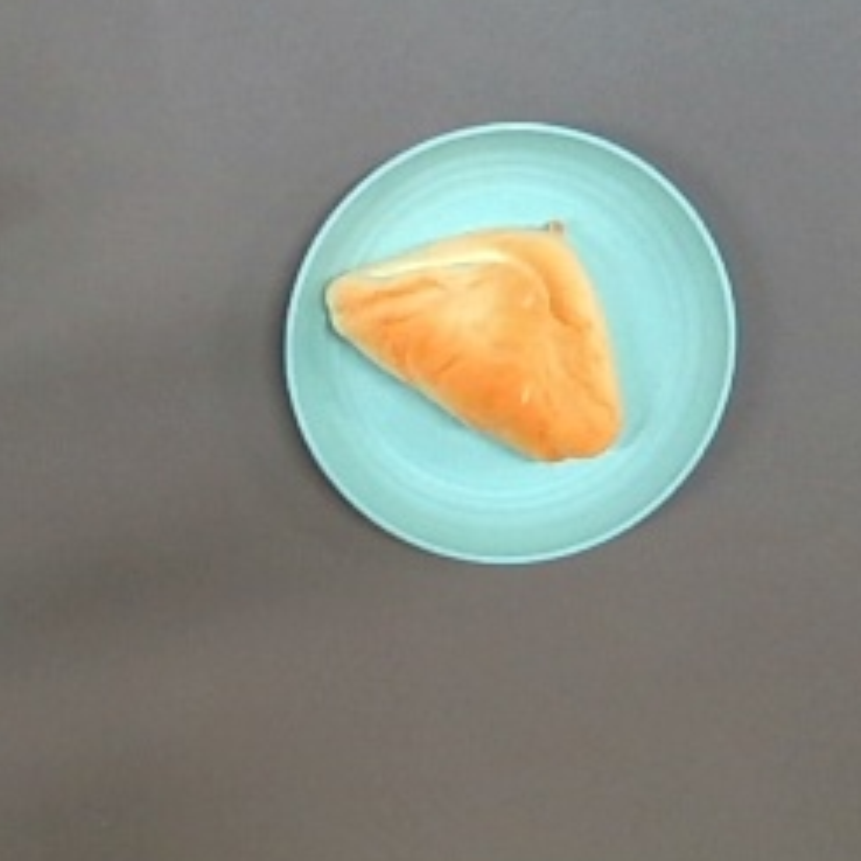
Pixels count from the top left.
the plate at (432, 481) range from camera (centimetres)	62.5
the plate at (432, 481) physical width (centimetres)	19.9
